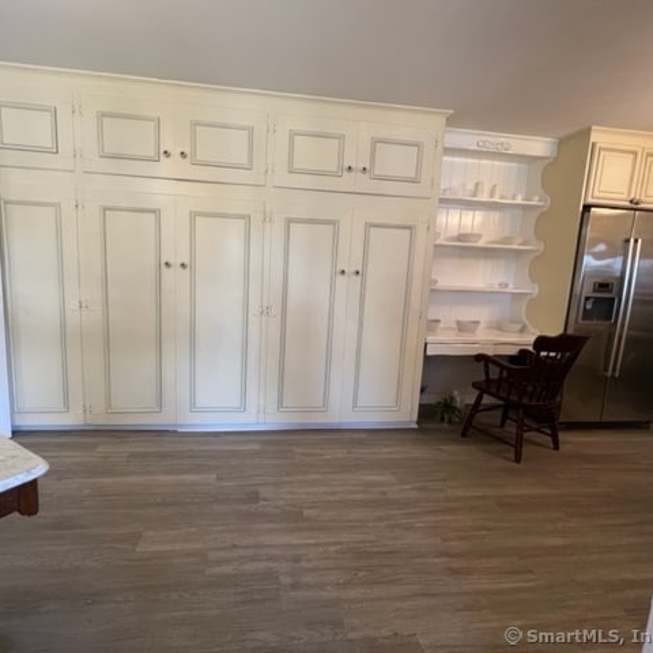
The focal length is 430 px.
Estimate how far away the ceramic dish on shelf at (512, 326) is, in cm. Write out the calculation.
Edges: (497, 325), (527, 328)
Actual size ~ 26.3 cm
Apparent size = sqrt((527 - 497)**2 + (328 - 325)**2) = 30 px
Depth = focal length * actual size / apparent size = 430 * 26.3 / 30 = 377.0 cm
